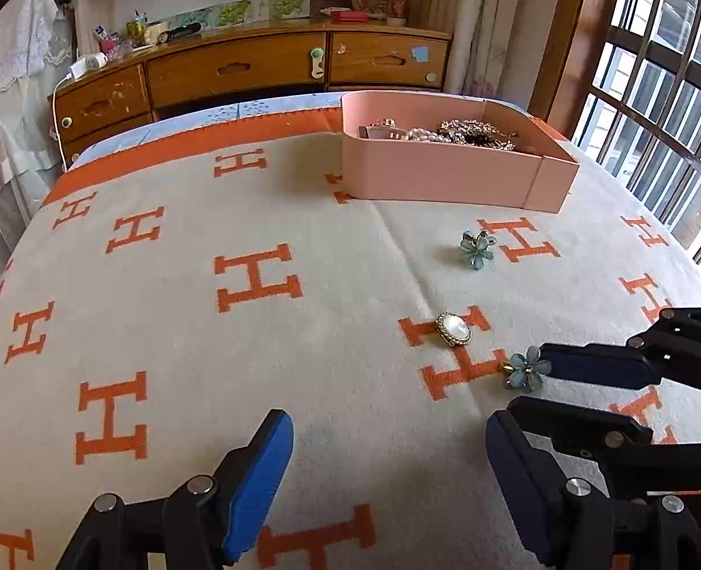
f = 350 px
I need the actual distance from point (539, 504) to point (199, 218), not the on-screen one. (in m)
Close to 0.244 meters.
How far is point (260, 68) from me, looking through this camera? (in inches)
The camera is 30.8 inches from point (260, 68).
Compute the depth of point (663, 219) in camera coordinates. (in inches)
I'd say 19.7 inches.
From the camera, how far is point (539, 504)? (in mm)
It's about 60 millimeters away.
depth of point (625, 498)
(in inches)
Maybe 2.7 inches.
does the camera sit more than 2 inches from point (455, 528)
Yes.
